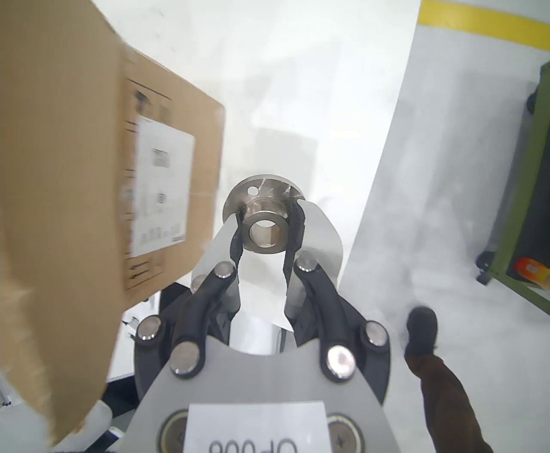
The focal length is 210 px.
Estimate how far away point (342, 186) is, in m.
0.254
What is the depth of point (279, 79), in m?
0.260
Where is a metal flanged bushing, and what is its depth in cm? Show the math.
Position in the image: (262, 200)
Edge pixels: (246, 248), (274, 175)
Span in pixels = √((274 − 246)² + (248 − 175)²) = 78 px
True span ≈ 5.2 cm
Distance from the camera = focal length × true span ÷ span in pixels = 210 × 5.2 ÷ 78 = 14.0 cm
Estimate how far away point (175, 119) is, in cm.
21.0
